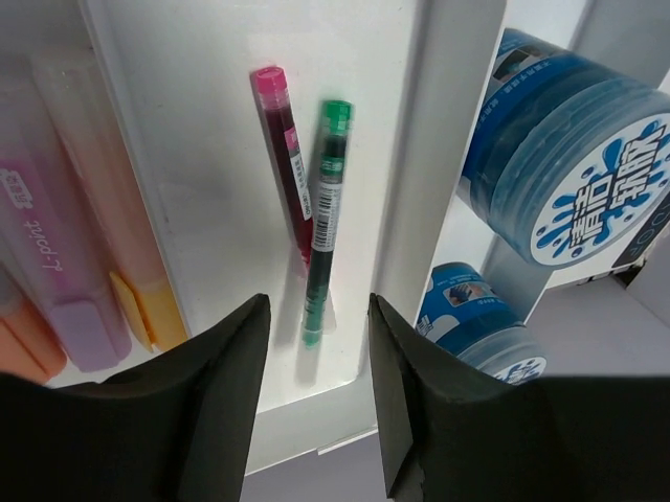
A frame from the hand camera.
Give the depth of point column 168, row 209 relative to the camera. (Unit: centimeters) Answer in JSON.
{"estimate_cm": 15.1}
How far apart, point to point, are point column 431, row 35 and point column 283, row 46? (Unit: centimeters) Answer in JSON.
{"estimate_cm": 5.2}
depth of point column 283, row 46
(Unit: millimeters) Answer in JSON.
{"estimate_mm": 129}
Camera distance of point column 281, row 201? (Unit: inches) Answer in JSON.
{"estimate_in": 6.6}
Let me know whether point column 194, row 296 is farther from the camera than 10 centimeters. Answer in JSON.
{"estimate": true}
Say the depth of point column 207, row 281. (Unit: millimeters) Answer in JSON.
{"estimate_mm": 181}
